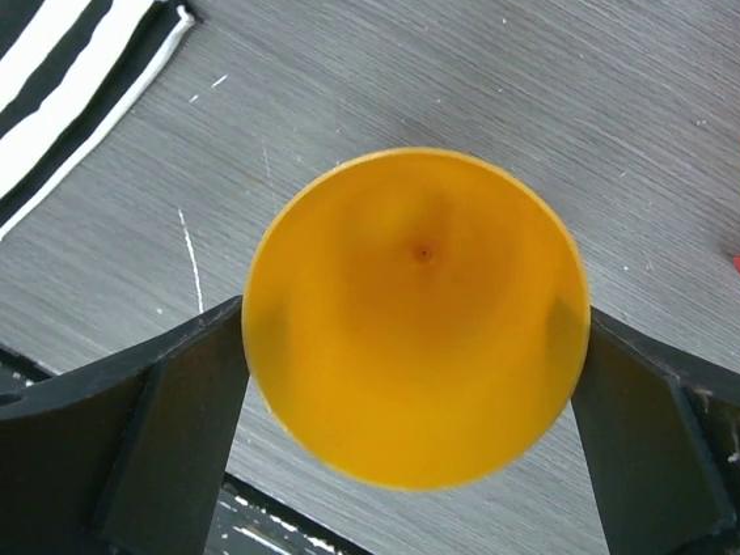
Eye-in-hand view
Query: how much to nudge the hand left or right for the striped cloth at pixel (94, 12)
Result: 16 centimeters to the left
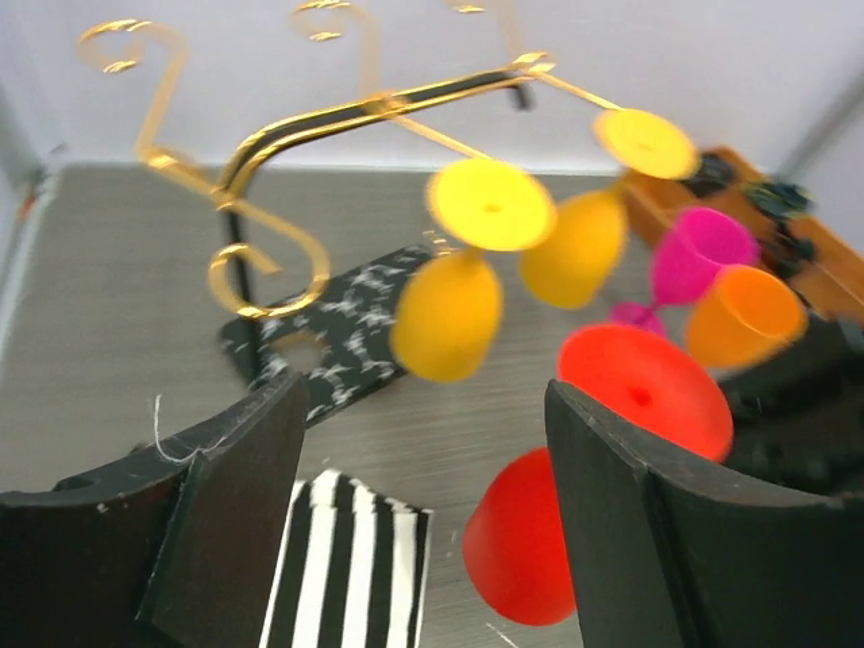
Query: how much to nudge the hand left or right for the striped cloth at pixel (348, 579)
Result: 7 centimeters to the left
